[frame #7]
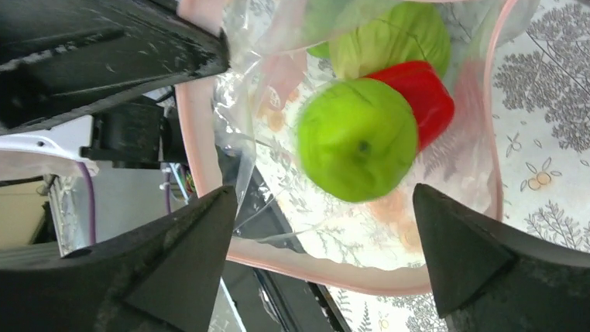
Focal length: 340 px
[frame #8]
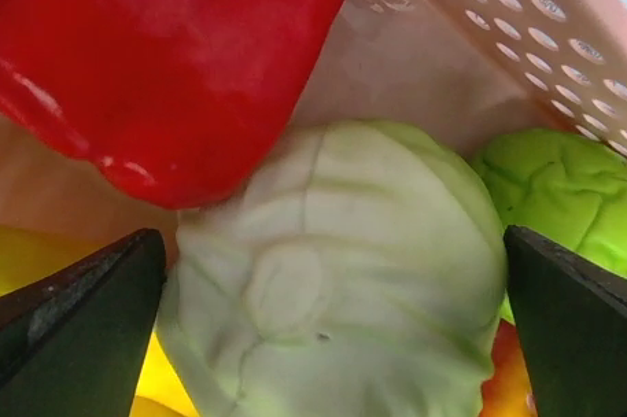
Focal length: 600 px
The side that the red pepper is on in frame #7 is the right.
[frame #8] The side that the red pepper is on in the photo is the left.
